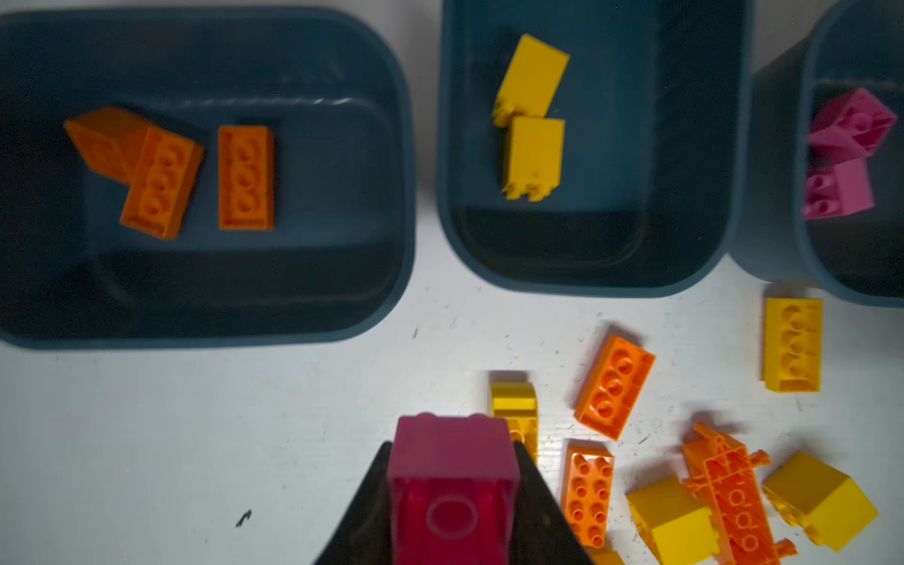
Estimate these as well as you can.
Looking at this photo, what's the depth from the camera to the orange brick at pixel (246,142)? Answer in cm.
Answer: 21.4cm.
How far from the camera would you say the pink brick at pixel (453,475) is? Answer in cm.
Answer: 7.2cm.
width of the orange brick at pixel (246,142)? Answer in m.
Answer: 0.036m.
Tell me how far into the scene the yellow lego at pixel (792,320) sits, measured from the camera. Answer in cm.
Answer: 23.3cm.
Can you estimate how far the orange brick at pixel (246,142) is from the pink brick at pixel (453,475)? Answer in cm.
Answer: 23.5cm.
